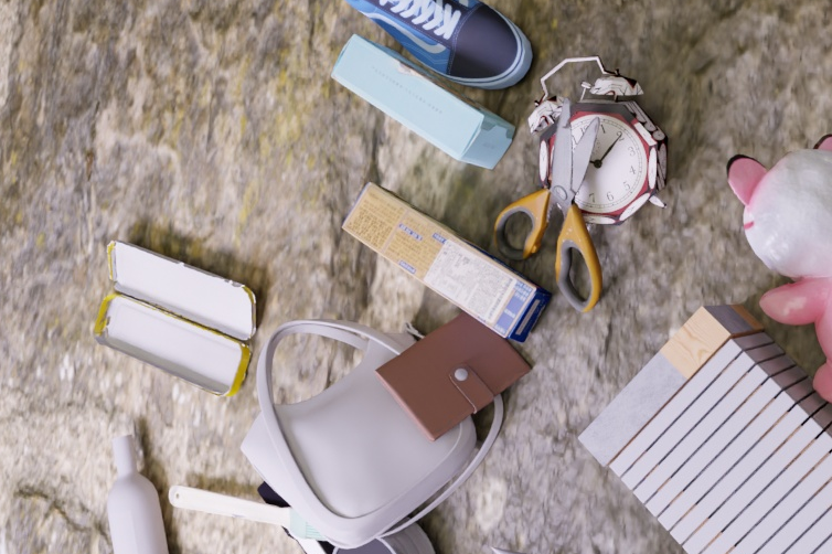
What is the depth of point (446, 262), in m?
0.94
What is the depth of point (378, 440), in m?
0.91
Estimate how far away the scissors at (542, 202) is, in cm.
88.9
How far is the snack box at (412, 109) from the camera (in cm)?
98.2
